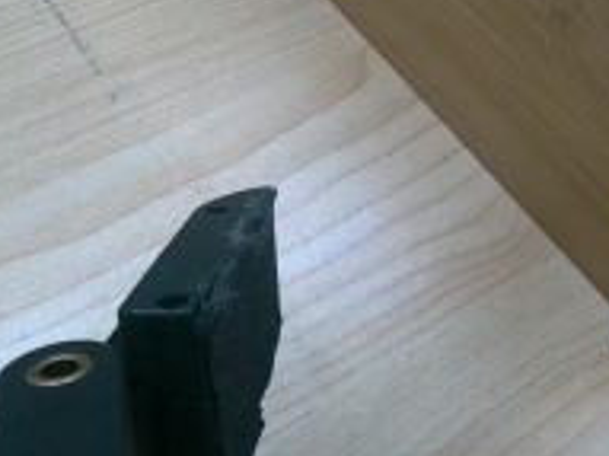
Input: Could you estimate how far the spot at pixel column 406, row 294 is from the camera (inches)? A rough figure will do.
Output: Roughly 6 inches.
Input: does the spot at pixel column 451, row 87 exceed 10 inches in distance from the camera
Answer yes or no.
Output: No.
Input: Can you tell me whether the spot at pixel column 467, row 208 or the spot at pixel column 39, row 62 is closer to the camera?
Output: The spot at pixel column 467, row 208 is closer.
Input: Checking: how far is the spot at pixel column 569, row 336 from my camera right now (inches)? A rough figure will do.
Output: Somewhere near 6 inches.
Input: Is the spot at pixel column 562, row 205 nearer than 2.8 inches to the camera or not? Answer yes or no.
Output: No.
